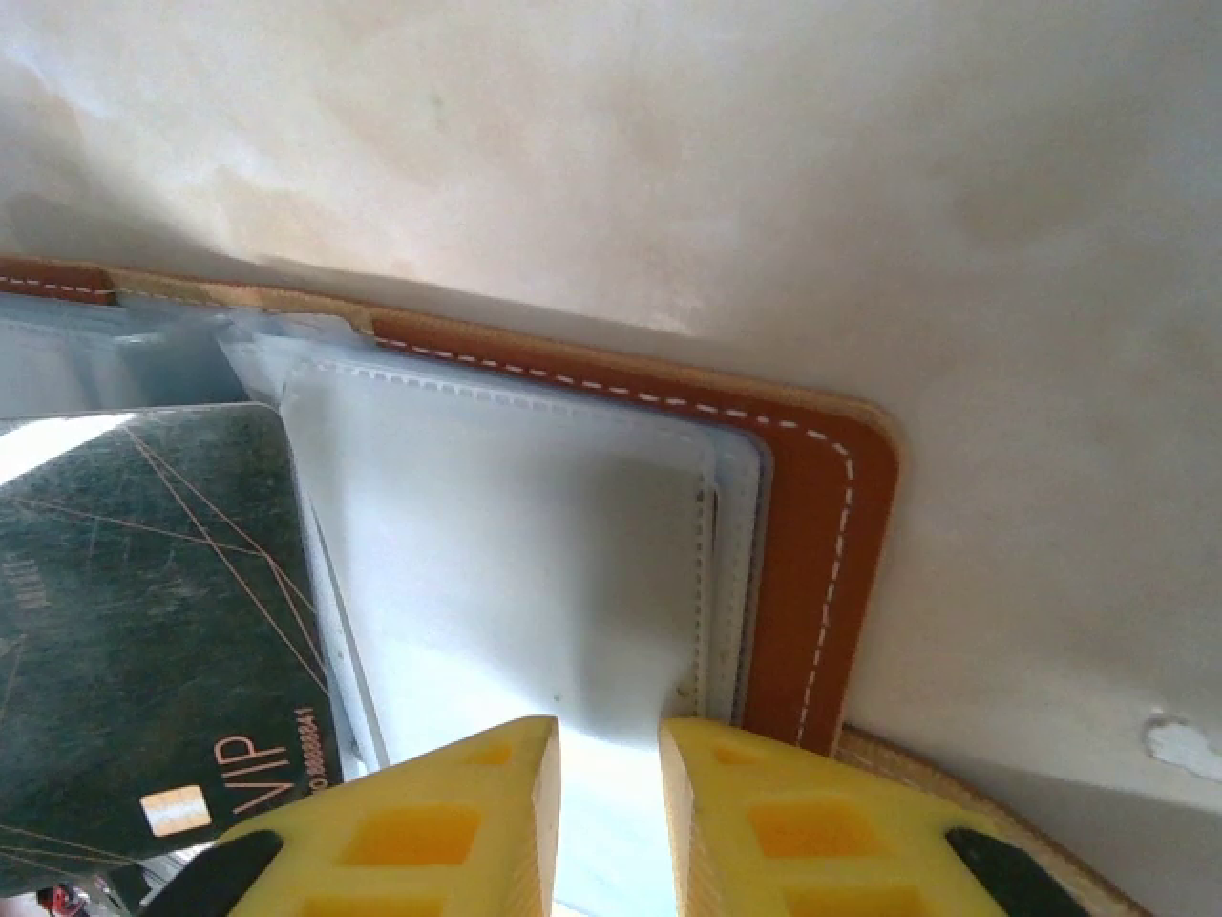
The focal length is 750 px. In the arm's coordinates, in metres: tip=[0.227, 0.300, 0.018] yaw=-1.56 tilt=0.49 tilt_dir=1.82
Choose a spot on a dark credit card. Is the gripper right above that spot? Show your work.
Dark credit card: pixel (134, 612)
Going straight down, the gripper lands at: (628, 730)
Error right in the picture ≈ -0.067 m
Error up in the picture ≈ 0.008 m
Picture right, in the arm's axes = (cos(yaw), sin(yaw)) = (cos(-1.56), sin(-1.56)) = (0.011, -1.000)
Picture up, in the arm's axes = (-sin(yaw), cos(yaw)) = (1.000, 0.011)
Move = error right × picture right + error up × picture up = -0.067 × (0.011, -1.000) + 0.008 × (1.000, 0.011) = (0.007, 0.067) m
New position = tip + move = (0.227, 0.300) + (0.007, 0.067) = (0.234, 0.367) m
Length of the move = √(0.007² + 0.067²) = 0.067 m
Lined up (within 0.02 m)? 0.067 ≥ 0.02, so no
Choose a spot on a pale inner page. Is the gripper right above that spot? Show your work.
Pale inner page: pixel (518, 554)
Going straight down, the gripper lands at: (628, 730)
Error right in the picture ≈ -0.014 m
Error up in the picture ≈ 0.024 m
Picture right, in the arm's axes = (cos(yaw), sin(yaw)) = (cos(-1.56), sin(-1.56)) = (0.011, -1.000)
Picture up, in the arm's axes = (-sin(yaw), cos(yaw)) = (1.000, 0.011)
Move = error right × picture right + error up × picture up = -0.014 × (0.011, -1.000) + 0.024 × (1.000, 0.011) = (0.024, 0.014) m
New position = tip + move = (0.227, 0.300) + (0.024, 0.014) = (0.251, 0.314) m
Length of the move = √(0.024² + 0.014²) = 0.028 m
Lined up (within 0.02 m)? 0.028 ≥ 0.02, so no
